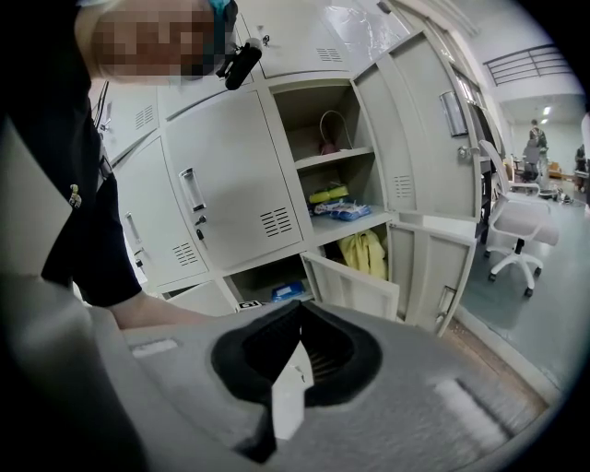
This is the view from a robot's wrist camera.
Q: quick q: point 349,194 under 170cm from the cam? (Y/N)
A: Y
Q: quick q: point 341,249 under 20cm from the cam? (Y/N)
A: N
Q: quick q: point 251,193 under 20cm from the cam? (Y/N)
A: N
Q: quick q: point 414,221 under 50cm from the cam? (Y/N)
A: Y
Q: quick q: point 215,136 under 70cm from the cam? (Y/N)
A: Y
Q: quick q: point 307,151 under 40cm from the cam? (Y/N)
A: N
